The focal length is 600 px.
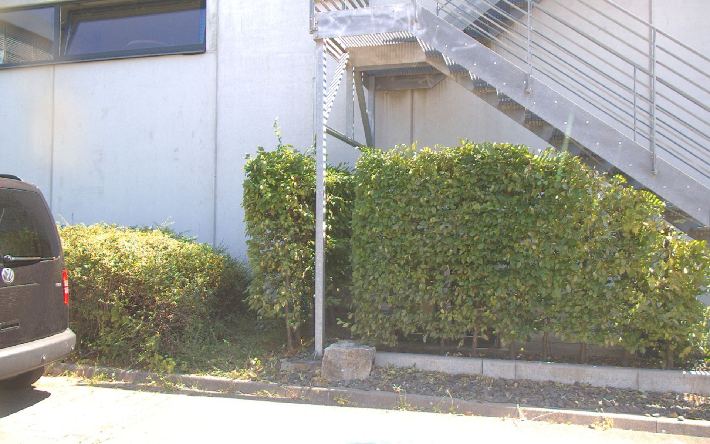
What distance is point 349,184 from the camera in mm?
6488

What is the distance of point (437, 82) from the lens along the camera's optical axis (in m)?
7.72

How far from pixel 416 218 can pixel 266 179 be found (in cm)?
150

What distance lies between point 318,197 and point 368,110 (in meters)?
1.70

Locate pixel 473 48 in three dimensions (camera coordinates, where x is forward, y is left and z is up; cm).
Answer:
(540, -102, 147)

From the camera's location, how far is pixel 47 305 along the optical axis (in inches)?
193

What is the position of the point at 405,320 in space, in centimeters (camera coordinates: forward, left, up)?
(550, -41, -90)

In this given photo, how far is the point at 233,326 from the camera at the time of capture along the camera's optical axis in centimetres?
677

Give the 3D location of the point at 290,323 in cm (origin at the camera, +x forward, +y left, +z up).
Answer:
(700, 82, -118)

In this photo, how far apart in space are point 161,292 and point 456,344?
306cm

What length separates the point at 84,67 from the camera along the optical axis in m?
9.26

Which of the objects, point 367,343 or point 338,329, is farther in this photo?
point 338,329

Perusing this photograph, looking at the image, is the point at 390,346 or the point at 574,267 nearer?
the point at 574,267

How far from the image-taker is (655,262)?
492cm

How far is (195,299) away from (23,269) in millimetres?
1656

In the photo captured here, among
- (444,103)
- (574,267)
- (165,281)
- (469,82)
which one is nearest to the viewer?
(574,267)

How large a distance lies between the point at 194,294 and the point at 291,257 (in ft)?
3.48

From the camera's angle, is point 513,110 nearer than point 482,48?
No

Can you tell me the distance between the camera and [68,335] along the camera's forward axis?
17.6 ft

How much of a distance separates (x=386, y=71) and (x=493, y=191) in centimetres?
309

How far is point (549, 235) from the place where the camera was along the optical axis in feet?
17.0

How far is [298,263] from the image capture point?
5.84 m

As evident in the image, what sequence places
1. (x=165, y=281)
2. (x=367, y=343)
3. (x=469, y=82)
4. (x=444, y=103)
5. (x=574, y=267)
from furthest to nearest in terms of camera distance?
1. (x=444, y=103)
2. (x=469, y=82)
3. (x=165, y=281)
4. (x=367, y=343)
5. (x=574, y=267)
